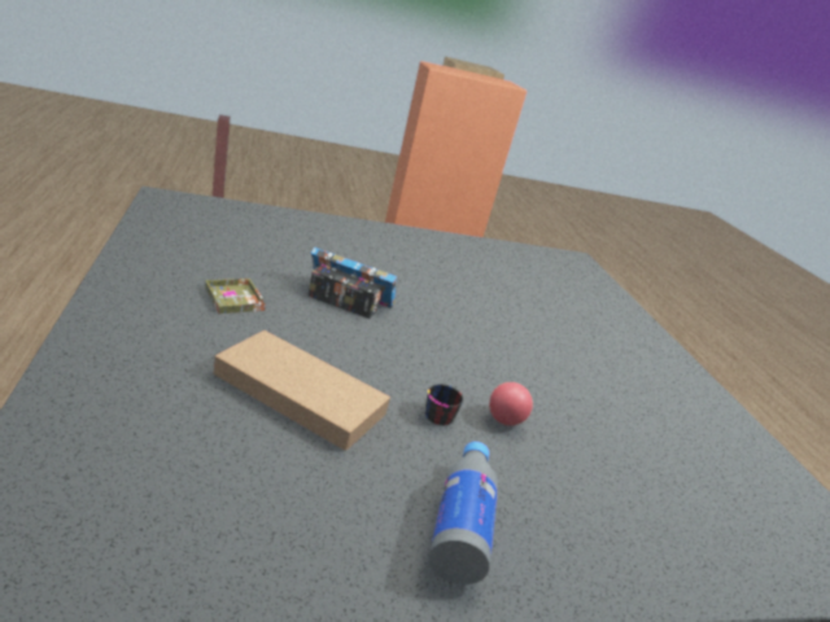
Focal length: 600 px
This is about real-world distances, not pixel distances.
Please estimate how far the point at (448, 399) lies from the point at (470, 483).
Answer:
roughly 8.1 inches
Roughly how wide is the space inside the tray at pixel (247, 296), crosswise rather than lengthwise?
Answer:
roughly 2.7 inches
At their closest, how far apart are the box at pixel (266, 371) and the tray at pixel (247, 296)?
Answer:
roughly 3.9 inches
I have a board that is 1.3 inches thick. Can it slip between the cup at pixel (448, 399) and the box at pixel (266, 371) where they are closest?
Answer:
yes
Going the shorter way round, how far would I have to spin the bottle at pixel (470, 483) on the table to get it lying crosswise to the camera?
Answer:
roughly 79°
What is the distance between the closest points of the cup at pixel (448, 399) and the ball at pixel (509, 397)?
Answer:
roughly 1.7 inches
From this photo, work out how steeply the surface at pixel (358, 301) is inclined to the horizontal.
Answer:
roughly 90°
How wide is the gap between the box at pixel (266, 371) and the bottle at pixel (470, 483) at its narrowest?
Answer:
roughly 4.7 inches
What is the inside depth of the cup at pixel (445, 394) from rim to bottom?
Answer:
roughly 1.4 inches
